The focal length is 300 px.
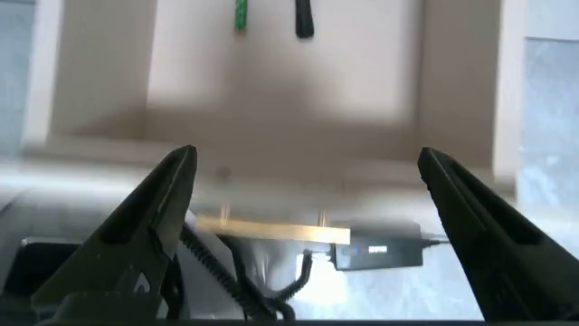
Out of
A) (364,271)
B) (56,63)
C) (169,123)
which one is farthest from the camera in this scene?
(364,271)

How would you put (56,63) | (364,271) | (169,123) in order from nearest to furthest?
1. (56,63)
2. (169,123)
3. (364,271)

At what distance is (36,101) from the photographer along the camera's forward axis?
21.9 cm

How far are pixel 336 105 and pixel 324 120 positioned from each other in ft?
0.08

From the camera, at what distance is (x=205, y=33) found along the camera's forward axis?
374mm

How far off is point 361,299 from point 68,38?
76.0cm

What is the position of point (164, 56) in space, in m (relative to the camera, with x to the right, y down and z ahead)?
(-0.155, -0.132, 0.370)

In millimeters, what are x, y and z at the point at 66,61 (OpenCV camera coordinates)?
(-174, -79, 231)

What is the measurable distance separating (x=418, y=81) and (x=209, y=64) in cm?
26.4

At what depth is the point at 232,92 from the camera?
373 millimetres

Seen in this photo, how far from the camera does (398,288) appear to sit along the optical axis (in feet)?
2.40

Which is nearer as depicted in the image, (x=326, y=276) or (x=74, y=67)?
(x=74, y=67)

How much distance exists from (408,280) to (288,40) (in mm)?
643

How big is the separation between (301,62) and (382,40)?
0.11m

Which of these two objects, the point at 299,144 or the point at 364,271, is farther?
the point at 364,271

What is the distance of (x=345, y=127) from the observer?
14.69 inches

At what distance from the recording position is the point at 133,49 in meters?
0.33

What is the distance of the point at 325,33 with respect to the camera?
0.38 metres

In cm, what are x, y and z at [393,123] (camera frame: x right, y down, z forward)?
(13.3, -4.8, 37.2)

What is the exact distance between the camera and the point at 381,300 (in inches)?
28.92

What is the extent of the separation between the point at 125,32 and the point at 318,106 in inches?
9.03

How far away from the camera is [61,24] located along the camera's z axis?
22.3 cm

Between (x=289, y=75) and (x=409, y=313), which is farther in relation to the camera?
(x=409, y=313)
